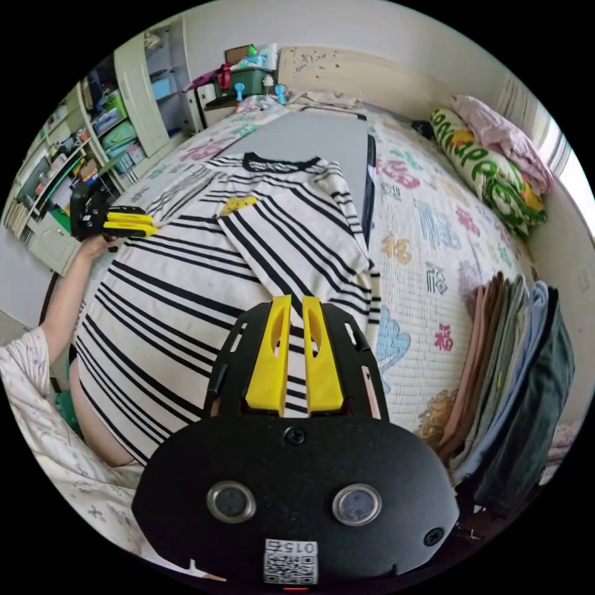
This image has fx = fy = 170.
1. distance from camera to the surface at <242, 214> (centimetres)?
36.6
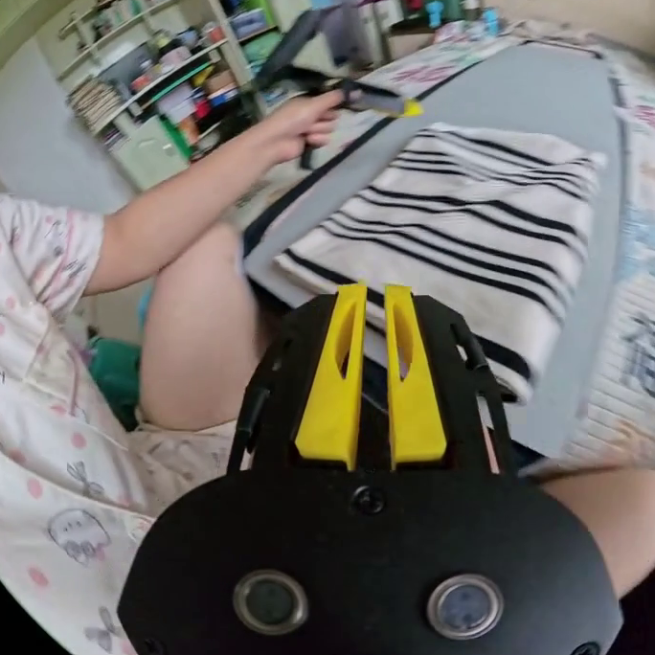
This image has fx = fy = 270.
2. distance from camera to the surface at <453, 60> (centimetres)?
73.6
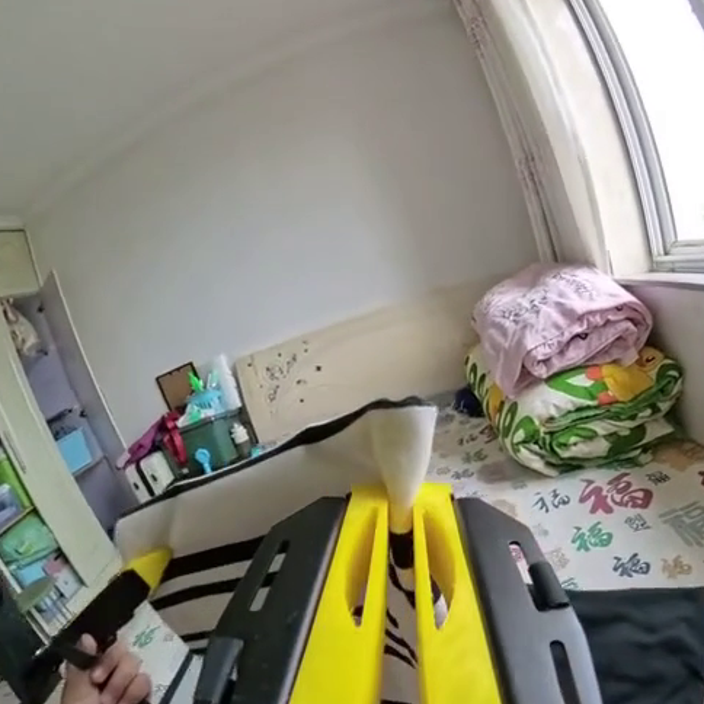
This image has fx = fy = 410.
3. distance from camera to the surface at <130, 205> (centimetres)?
313.7
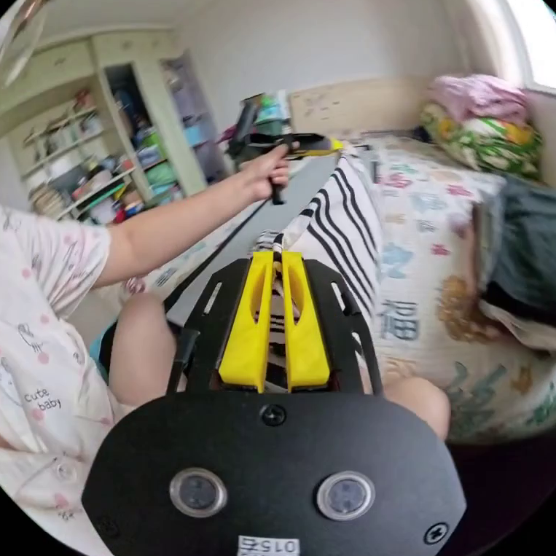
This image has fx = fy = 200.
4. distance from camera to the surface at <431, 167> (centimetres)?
102.6
